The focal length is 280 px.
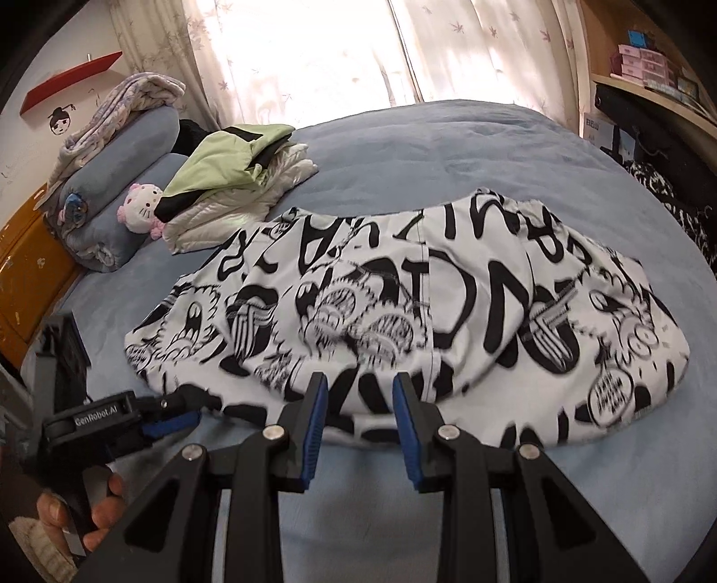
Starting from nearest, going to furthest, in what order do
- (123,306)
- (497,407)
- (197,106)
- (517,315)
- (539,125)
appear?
1. (497,407)
2. (517,315)
3. (123,306)
4. (539,125)
5. (197,106)

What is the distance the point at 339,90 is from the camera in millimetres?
1047

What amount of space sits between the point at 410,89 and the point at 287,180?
3.169ft

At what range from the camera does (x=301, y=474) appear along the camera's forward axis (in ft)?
0.22

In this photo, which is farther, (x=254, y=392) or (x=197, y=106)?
(x=197, y=106)

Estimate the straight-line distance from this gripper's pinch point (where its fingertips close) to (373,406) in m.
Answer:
0.05

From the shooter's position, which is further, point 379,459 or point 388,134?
point 388,134

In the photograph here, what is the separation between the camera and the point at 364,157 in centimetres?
60.8

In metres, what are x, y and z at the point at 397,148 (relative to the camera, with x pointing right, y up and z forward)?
(0.098, 0.398, 0.605)

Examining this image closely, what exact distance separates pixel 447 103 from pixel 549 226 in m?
1.00

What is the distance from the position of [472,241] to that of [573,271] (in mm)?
125

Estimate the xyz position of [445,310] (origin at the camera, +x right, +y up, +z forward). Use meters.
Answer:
(0.073, -0.001, 0.223)

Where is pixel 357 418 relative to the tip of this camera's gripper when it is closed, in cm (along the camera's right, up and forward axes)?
(-0.1, -3.8, 5.0)

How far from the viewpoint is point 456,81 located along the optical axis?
0.91m

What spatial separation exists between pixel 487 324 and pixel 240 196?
0.46 m

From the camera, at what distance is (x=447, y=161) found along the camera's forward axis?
0.51 m

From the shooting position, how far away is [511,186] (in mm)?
394

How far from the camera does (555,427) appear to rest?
0.481 feet

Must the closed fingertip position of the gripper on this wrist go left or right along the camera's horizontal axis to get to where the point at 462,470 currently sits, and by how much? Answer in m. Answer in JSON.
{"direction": "right", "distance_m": 0.027}

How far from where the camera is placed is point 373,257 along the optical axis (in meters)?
0.28

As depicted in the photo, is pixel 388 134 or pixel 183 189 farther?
pixel 388 134

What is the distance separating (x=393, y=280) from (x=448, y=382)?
0.11 metres

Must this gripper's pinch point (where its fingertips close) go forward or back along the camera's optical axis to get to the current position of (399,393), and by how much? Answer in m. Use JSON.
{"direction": "back", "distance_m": 0.020}

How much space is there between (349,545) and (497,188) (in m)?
0.51

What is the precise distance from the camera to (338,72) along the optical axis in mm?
976

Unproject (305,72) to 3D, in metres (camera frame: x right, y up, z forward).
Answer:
(-0.258, 1.161, 0.979)

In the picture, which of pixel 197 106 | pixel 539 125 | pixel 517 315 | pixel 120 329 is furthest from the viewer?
pixel 197 106
